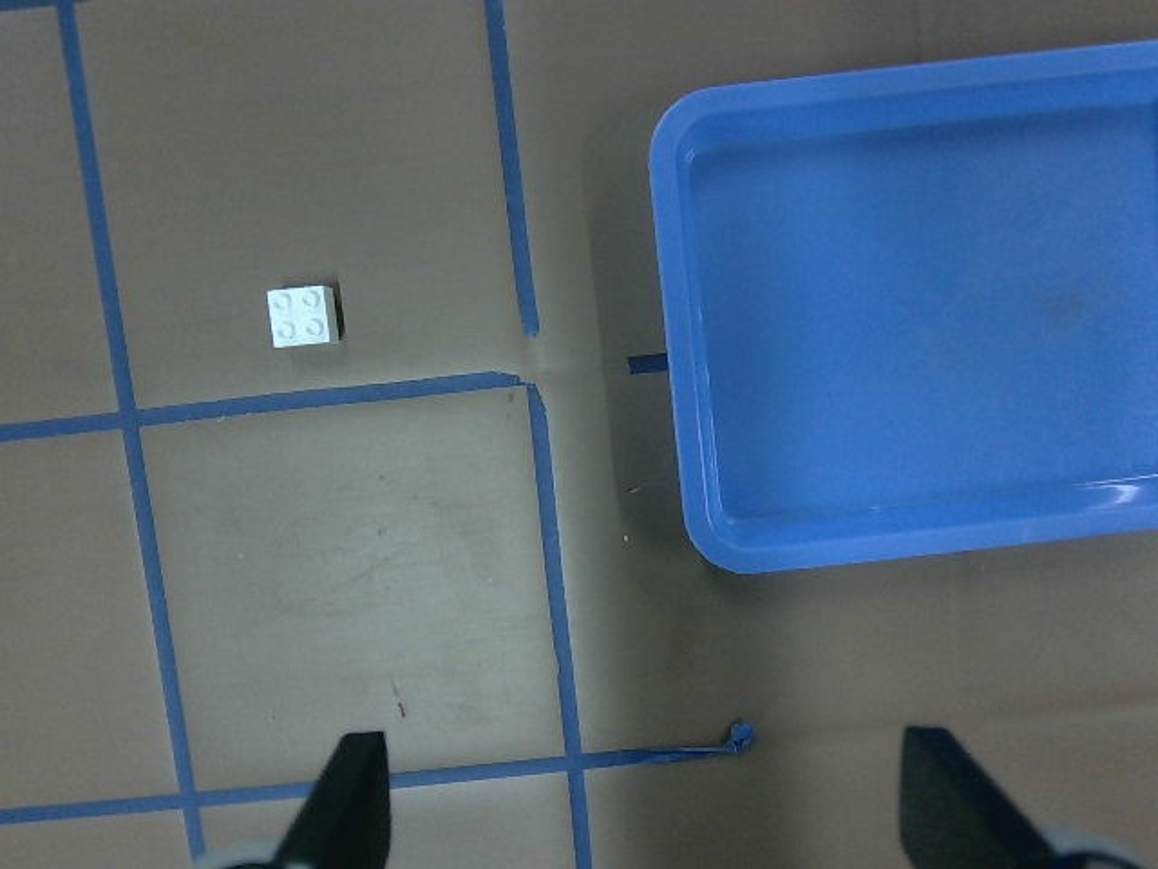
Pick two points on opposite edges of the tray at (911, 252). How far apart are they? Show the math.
True span ≈ 25.5 cm
Opposite edges: (899, 68), (947, 551)
Apparent span = sqrt((947 - 899)^2 + (551 - 68)^2) = 485 px
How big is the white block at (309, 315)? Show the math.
True span ≈ 3.6 cm
Opposite edges: (271, 318), (336, 313)
Apparent span = sqrt((336 - 271)^2 + (318 - 313)^2) = 65 px
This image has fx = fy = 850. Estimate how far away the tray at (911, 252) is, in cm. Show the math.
Depth = focal length * true span / apparent span = 850 * 25.5 / 485 = 44.7 cm
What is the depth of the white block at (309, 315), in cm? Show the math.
Depth = focal length * true span / apparent span = 850 * 3.6 / 65 = 47.1 cm
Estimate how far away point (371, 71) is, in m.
0.458
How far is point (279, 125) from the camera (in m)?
0.463
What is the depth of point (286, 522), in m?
0.503
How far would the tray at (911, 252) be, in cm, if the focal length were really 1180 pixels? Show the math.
Depth = focal length * true span / apparent span = 1180 * 25.5 / 485 = 62.0 cm
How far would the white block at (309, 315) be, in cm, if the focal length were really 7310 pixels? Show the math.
Depth = focal length * true span / apparent span = 7310 * 3.6 / 65 = 404.9 cm
